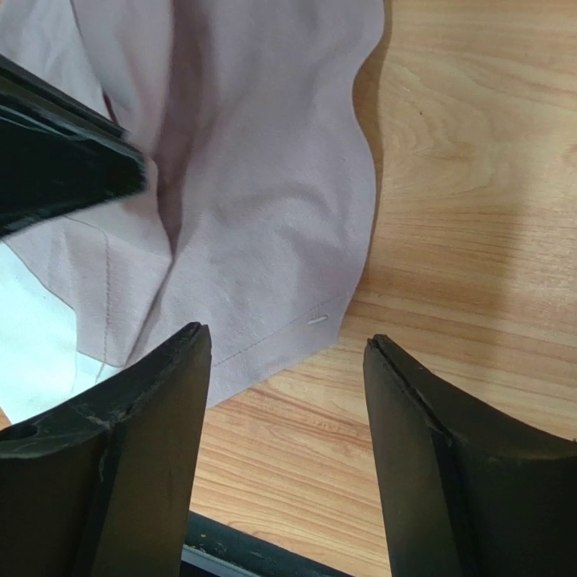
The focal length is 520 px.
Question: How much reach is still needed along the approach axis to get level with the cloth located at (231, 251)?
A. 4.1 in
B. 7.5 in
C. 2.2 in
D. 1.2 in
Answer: C

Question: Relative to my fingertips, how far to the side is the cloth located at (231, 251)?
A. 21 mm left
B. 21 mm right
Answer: A

